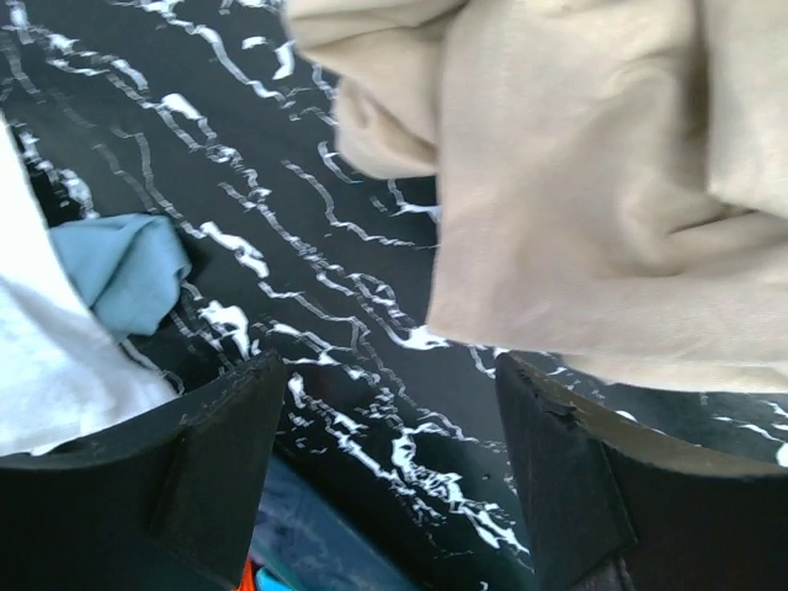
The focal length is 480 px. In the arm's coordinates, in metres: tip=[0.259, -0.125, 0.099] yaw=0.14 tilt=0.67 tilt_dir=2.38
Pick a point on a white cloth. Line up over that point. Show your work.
White cloth: at (69, 384)
Going straight down, the gripper lands at: (448, 307)
Gap right in the picture ≈ -0.195 m
Gap up in the picture ≈ -0.065 m
Picture right, in the arm's axes = (cos(yaw), sin(yaw)) = (cos(0.14), sin(0.14)) = (0.990, 0.140)
Picture up, in the arm's axes = (-sin(yaw), cos(yaw)) = (-0.140, 0.990)
Move = gap right × picture right + gap up × picture up = -0.195 × (0.990, 0.140) + (-0.065) × (-0.140, 0.990) = (-0.184, -0.092) m
New position = tip + move = (0.259, -0.125) + (-0.184, -0.092) = (0.075, -0.217) m
Distance to move = √((-0.184)² + (-0.092)²) = 0.206 m
Lined up to begin with (within 0.02 m)? 0.206 ≥ 0.02, so no
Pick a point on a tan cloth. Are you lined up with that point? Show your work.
Tan cloth: at (603, 138)
Going straight down, the gripper lands at: (448, 307)
Gap right in the picture ≈ 0.049 m
Gap up in the picture ≈ 0.067 m
Picture right, in the arm's axes = (cos(yaw), sin(yaw)) = (cos(0.14), sin(0.14)) = (0.990, 0.140)
Picture up, in the arm's axes = (-sin(yaw), cos(yaw)) = (-0.140, 0.990)
Move = gap right × picture right + gap up × picture up = 0.049 × (0.990, 0.140) + 0.067 × (-0.140, 0.990) = (0.039, 0.073) m
New position = tip + move = (0.259, -0.125) + (0.039, 0.073) = (0.298, -0.052) m
Distance to move = √(0.039² + 0.073²) = 0.083 m
Lined up (within 0.02 m)? 0.083 ≥ 0.02, so no
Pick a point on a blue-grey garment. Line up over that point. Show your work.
Blue-grey garment: at (124, 264)
Going straight down, the gripper lands at: (448, 307)
Gap right in the picture ≈ -0.238 m
Gap up in the picture ≈ -0.022 m (as if seen from straight overhead; perspective puts the point's pixel above the landing spot)
Picture right, in the arm's axes = (cos(yaw), sin(yaw)) = (cos(0.14), sin(0.14)) = (0.990, 0.140)
Picture up, in the arm's axes = (-sin(yaw), cos(yaw)) = (-0.140, 0.990)
Move = gap right × picture right + gap up × picture up = -0.238 × (0.990, 0.140) + (-0.022) × (-0.140, 0.990) = (-0.233, -0.055) m
New position = tip + move = (0.259, -0.125) + (-0.233, -0.055) = (0.026, -0.180) m
Distance to move = √((-0.233)² + (-0.055)²) = 0.239 m
Lined up to begin with (within 0.02 m)? 0.239 ≥ 0.02, so no
